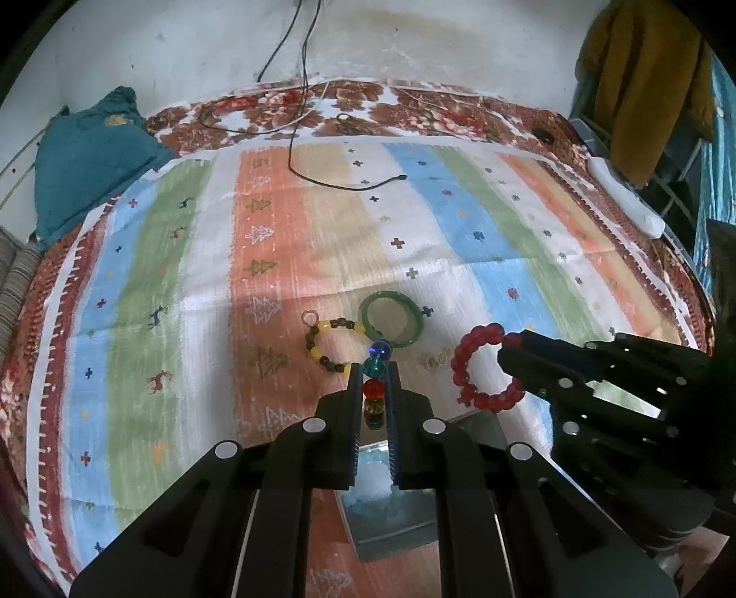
- How far is point (x=542, y=262) away from the striped cloth at (x=460, y=239) in cm?
- About 15.9 cm.
- Pick the farther one: point (x=241, y=249) or the striped cloth at (x=460, y=239).
- The striped cloth at (x=460, y=239) lies farther out.
- So how far away from us is point (x=542, y=262) in this picture in cm?
- I'd estimate 42.1 cm.
- Distance of point (x=542, y=330) from camera < 80 cm? (yes/no)
- Yes
- Taking depth into account, what's the distance between point (x=542, y=330) and point (x=259, y=89) in cm?
- Around 96.0 cm, point to point.
- From where this photo was taken, how far away is point (x=259, y=89) in cm?
- Roughly 63.7 cm from the viewpoint.
- What distance is point (x=163, y=247) from the camera at in cm?
- It's 33.9 cm away.
- Give the 3D distance separating point (x=241, y=249) and point (x=348, y=338). In cm, please.
- It's about 19.8 cm.
